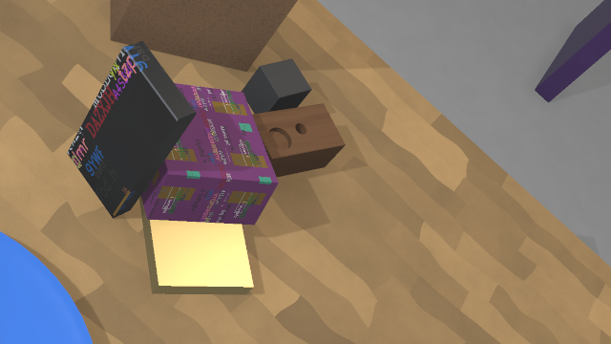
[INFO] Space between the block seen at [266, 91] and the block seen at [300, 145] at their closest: 10 mm
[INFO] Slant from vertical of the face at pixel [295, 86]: 90°
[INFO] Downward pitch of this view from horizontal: 46°
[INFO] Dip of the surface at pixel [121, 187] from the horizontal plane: 90°
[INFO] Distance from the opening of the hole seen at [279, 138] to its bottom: 5 mm
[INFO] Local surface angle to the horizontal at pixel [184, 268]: 0°
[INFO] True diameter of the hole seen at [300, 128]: 10 mm
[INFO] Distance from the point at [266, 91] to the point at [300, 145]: 54 mm
